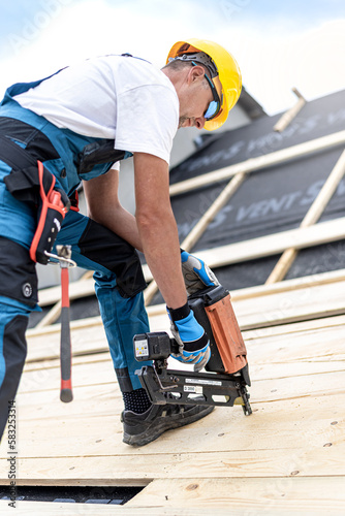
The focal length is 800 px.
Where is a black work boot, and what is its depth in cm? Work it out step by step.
Position in the image: (159, 421)
Edges: (123, 432), (213, 407)
Size in pixels = √((213 − 123)² + (432 − 407)²) = 93 px
Real size ≈ 23.2 cm
Distance from the camera = focal length × real size / size in pixels = 800 × 23.2 / 93 = 199.6 cm
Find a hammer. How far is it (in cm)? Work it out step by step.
Position in the image: (65, 324)
Edges: (63, 246), (65, 402)
Size in pixels = √((65 − 63)² + (402 − 246)²) = 156 px
Real size ≈ 34.1 cm
Distance from the camera = focal length × real size / size in pixels = 800 × 34.1 / 156 = 174.9 cm
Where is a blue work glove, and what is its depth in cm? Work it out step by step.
Position in the image: (189, 337)
Edges: (178, 309), (201, 368)
Size in pixels = √((201 − 178)² + (368 − 309)²) = 63 px
Real size ≈ 14.7 cm
Distance from the camera = focal length × real size / size in pixels = 800 × 14.7 / 63 = 186.7 cm
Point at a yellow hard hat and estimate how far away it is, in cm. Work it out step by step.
Position in the image: (219, 77)
Edges: (195, 38), (231, 107)
Size in pixels = √((231 − 195)² + (107 − 38)²) = 78 px
Real size ≈ 19.1 cm
Distance from the camera = focal length × real size / size in pixels = 800 × 19.1 / 78 = 195.9 cm
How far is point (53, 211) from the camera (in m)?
1.619
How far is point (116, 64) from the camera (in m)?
1.730
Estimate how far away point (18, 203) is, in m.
1.599
